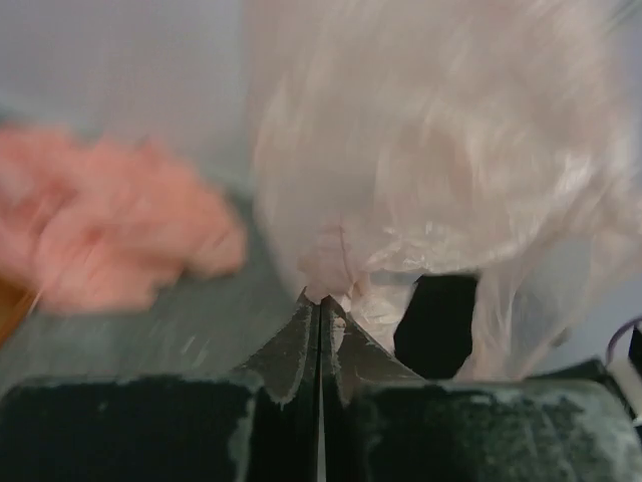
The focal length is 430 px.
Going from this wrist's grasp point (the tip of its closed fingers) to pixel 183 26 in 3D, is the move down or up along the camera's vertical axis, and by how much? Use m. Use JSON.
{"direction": "up", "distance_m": 0.330}

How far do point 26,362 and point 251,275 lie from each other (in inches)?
15.04

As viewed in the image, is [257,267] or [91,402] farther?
[257,267]

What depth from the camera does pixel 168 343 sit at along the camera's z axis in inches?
22.40

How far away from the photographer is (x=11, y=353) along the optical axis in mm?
440

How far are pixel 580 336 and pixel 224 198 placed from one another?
733 mm

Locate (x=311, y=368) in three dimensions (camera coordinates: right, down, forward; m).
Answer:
(-0.002, 0.024, 0.083)

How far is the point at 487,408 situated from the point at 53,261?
58.1 centimetres

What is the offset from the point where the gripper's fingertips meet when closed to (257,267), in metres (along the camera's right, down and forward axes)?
(-0.118, 0.030, 0.655)

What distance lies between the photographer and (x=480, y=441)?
30mm

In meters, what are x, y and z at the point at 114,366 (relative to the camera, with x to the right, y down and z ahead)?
(-0.239, 0.145, 0.502)

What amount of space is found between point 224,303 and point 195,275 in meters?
0.06

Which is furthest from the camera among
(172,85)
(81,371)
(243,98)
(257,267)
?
(257,267)

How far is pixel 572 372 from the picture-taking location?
1.296 ft

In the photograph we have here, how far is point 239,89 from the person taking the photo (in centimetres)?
73.0

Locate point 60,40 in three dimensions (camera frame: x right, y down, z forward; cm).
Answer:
(-35.3, -27.1, 58.7)

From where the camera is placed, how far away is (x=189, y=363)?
56.9cm

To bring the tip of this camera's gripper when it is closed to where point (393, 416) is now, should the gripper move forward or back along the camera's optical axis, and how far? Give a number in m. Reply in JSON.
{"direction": "back", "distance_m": 0.118}

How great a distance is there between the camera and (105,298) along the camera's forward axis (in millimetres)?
543

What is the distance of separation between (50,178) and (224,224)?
30.2 centimetres

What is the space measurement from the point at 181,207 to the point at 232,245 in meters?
0.11

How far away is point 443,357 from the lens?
0.68 meters

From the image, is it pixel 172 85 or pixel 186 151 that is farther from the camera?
pixel 186 151

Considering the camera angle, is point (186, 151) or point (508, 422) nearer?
point (508, 422)

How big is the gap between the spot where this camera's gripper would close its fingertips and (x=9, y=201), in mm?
517

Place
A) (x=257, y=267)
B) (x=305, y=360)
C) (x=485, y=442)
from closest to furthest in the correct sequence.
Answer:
(x=485, y=442), (x=305, y=360), (x=257, y=267)

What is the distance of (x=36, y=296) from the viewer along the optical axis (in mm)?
476
